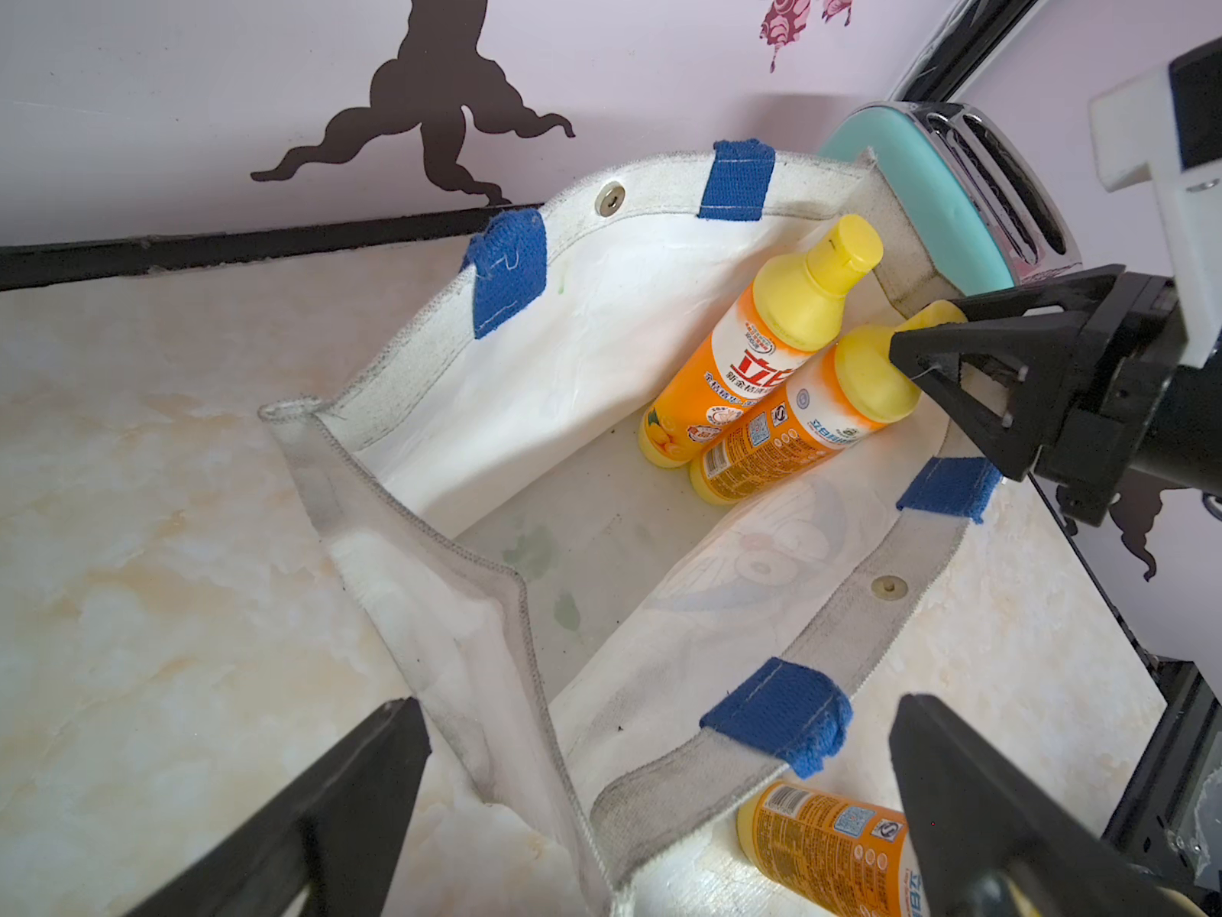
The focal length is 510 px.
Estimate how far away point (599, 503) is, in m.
0.41
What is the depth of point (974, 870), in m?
0.07
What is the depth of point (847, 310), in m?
0.30
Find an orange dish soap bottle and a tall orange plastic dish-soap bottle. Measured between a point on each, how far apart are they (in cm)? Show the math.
Orange dish soap bottle: at (845, 396), depth ≈ 28.6 cm
Tall orange plastic dish-soap bottle: at (783, 319), depth ≈ 27.3 cm
Offset in the image plane ≈ 5.3 cm
Depth offset = 28.6 - 27.3 = 1.3 cm
Total distance = √(offset in the image plane² + depth offset²) = √(5.3² + 1.3²) = 5.5 cm
